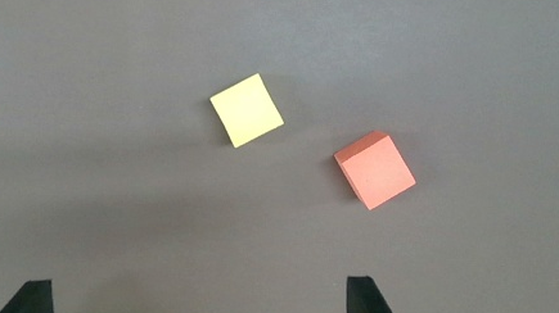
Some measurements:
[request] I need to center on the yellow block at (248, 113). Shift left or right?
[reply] right
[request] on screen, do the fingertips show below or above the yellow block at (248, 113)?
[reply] below
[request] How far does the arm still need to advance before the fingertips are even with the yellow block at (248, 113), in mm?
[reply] ~382 millimeters
